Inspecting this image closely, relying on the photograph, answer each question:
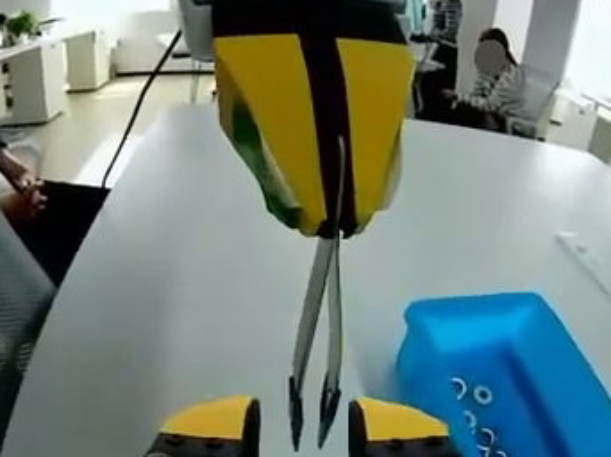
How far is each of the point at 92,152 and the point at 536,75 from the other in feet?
9.630

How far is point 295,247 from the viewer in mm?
357

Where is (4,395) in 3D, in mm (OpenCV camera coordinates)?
(-218, 120, 188)

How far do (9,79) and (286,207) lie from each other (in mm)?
3701

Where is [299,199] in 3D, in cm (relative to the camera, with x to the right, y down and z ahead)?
(-0.1, -0.6, 7.3)

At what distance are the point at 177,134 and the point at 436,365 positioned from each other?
20.65 inches

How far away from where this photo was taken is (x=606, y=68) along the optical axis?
357.5cm

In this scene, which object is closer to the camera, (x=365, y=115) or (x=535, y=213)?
(x=365, y=115)

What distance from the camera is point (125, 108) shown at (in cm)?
299.7

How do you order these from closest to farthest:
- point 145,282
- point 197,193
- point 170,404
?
point 170,404 < point 145,282 < point 197,193

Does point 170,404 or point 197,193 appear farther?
point 197,193

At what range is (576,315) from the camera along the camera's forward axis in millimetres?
308

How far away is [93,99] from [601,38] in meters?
6.157

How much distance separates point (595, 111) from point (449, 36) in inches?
62.34

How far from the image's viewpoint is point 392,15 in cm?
9.5

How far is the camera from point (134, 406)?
19.7cm

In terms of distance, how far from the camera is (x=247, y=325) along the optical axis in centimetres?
26.9

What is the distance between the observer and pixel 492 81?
197.9cm

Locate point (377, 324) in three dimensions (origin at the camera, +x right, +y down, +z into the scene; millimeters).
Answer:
(56, 75, 284)

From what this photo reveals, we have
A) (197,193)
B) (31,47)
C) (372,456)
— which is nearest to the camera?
(372,456)

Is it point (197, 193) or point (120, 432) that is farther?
point (197, 193)

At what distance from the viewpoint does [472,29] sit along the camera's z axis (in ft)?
11.828

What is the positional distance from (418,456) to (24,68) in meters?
3.629
